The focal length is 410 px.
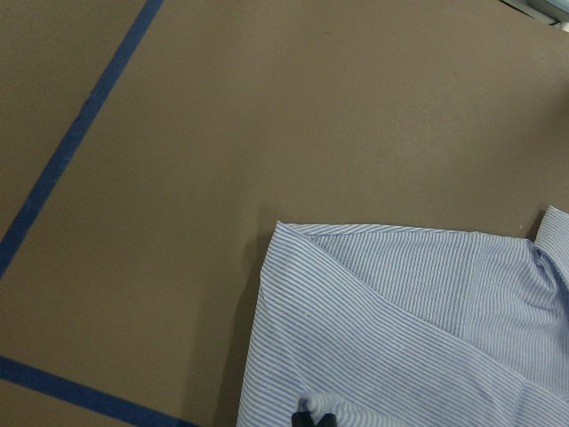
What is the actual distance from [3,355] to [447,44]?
376mm

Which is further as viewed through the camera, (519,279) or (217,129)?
(519,279)

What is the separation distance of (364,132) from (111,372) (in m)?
0.224

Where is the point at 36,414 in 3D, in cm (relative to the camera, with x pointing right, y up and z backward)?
(-12.7, -10.2, -21.0)

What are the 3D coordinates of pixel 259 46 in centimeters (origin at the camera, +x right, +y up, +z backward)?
(-1.9, 12.2, -29.8)

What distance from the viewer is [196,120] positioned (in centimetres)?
27.2

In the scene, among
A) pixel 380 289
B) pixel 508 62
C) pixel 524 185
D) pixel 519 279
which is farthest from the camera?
pixel 508 62

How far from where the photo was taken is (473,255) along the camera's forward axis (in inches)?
11.49

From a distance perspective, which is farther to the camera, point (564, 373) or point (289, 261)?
point (564, 373)

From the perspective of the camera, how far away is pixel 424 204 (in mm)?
298

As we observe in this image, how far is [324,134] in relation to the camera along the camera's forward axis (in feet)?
0.960

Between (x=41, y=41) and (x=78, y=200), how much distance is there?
0.108 m

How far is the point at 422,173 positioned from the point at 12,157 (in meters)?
0.267

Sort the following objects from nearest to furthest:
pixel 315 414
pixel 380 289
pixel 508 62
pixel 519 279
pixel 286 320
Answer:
pixel 315 414, pixel 286 320, pixel 380 289, pixel 519 279, pixel 508 62

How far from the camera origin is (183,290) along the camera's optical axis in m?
0.243

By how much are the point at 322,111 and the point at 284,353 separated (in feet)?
0.550

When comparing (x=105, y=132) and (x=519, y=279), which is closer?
(x=105, y=132)

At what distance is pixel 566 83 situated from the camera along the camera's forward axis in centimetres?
36.4

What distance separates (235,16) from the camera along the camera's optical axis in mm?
299

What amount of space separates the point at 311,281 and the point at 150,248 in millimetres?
98

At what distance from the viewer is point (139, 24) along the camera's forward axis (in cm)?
28.0

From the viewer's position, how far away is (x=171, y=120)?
0.879 feet

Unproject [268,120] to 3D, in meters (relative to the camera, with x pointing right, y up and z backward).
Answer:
(-0.011, 0.066, -0.285)
